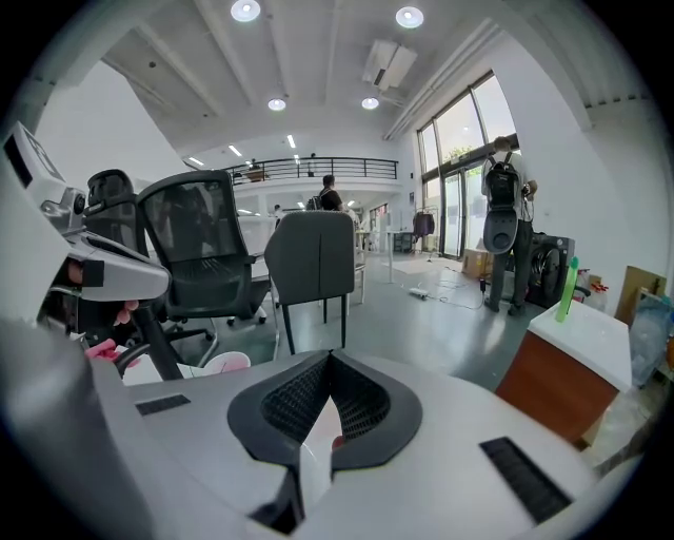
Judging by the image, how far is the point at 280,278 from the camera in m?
0.661

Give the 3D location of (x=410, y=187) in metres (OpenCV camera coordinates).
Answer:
(2.453, -2.709, 4.561)

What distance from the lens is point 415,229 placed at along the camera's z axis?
437.2 centimetres

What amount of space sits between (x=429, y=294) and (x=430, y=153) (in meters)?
4.659

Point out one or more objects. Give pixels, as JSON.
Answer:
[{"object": "green bottle", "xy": [570, 287]}]

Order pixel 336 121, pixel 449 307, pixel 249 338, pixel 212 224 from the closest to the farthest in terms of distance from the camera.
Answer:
pixel 212 224, pixel 249 338, pixel 449 307, pixel 336 121

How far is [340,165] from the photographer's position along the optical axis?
4729 millimetres

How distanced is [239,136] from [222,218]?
5.704m

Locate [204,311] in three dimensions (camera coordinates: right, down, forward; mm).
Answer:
(-565, 180, 566)

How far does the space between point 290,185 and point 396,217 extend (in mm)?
3892

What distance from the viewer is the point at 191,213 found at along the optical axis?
46.2cm

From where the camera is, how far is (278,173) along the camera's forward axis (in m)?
4.585

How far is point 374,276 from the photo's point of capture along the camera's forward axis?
2573 mm

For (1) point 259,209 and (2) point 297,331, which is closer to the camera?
(2) point 297,331

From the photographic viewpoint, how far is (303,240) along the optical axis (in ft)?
2.041

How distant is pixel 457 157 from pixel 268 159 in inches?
219.27

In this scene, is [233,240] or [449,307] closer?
[233,240]

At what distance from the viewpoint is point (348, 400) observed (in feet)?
0.275
